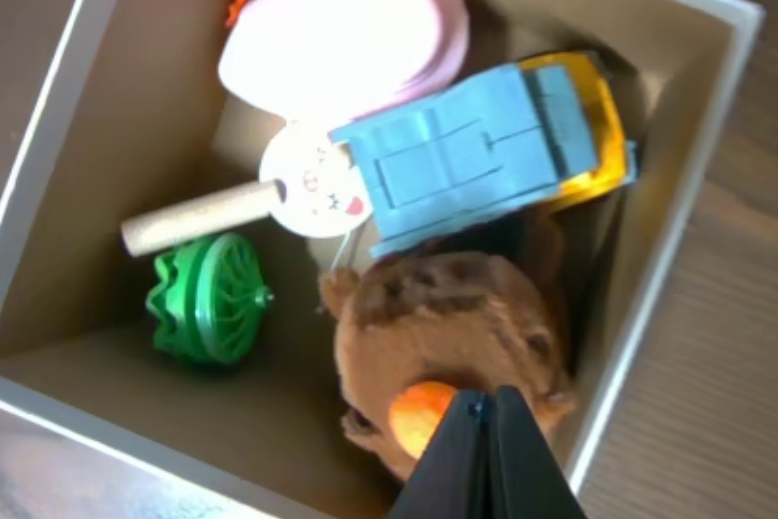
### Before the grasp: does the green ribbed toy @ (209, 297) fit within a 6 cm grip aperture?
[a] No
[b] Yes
b

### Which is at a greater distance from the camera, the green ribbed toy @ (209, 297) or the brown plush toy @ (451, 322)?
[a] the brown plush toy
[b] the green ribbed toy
b

